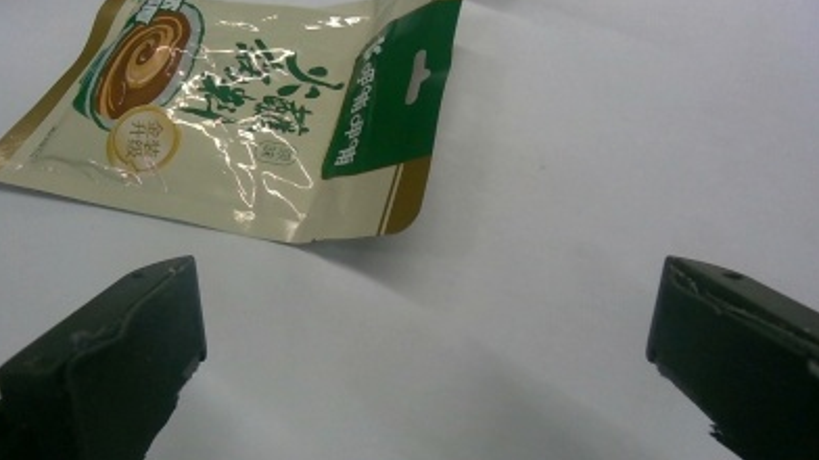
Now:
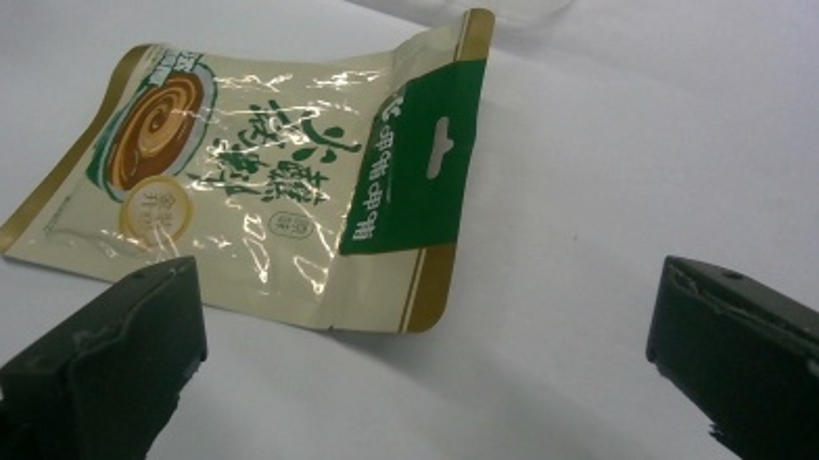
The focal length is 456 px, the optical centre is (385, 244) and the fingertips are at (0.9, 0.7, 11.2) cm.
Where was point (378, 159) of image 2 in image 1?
[359, 93]
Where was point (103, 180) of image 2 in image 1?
[90, 110]
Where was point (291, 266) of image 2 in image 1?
[276, 189]
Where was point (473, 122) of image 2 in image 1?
[448, 53]
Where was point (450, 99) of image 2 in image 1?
[427, 34]
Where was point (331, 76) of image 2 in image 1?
[316, 20]
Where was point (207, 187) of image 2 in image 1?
[194, 117]
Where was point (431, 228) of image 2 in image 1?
[408, 146]
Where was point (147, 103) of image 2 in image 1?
[134, 38]
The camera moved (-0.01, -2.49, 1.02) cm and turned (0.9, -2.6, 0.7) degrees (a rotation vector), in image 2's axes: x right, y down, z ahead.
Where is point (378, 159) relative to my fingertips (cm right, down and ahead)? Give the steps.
Match in image 1: (359, 93)
Lens distortion: small
Without the rotation = (359, 93) rotated by (-0.9, 2.6, -0.7) degrees = (378, 101)
Shift in y = 101 - 159 = -58 px
Pixels from centre = 101 - 244 = -143 px
Depth = (focal length * move down - pixels from centre * move ahead) / shift = (456 * (-2.49) - (-143) * 1.02) / (-58) = (-1135.44 - (-145.86)) / (-58) = -989.58 / (-58) = 17.1 cm
Right of the camera = (x - centre x) * depth / focal length = (378 - 385) * 17.1 / 456 = -0.3 cm
Down from the camera = (y - centre y) * depth / focal length = (159 - 244) * 17.1 / 456 = -3.2 cm
From the fingertips = (right, down, depth) - fingertips = (-0.3, -3.2, 17.1) - (0.9, 0.7, 11.2) = (-1.2, -3.9, 5.9) cm
Between the fingers? no
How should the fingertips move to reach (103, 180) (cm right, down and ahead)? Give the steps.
Match in image 1: (90, 110)
Lens distortion: small
Without the rotation = (90, 110) rotated by (-0.9, 2.6, -0.7) degrees = (118, 125)
Shift in y = 125 - 180 = -55 px
Pixels from centre = 125 - 244 = -119 px
Depth = (focal length * move down - pixels from centre * move ahead) / shift = (456 * (-2.49) - (-119) * 1.02) / (-55) = (-1135.44 - (-121.38)) / (-55) = -1014.06 / (-55) = 18.4 cm
Right of the camera: about -11.5 cm
Down from the camera: about -2.6 cm
From the fingertips = (right, down, depth) - fingertips = (-11.5, -2.6, 18.4) - (0.9, 0.7, 11.2) = (-12.4, -3.3, 7.2) cm
Between the fingers? no
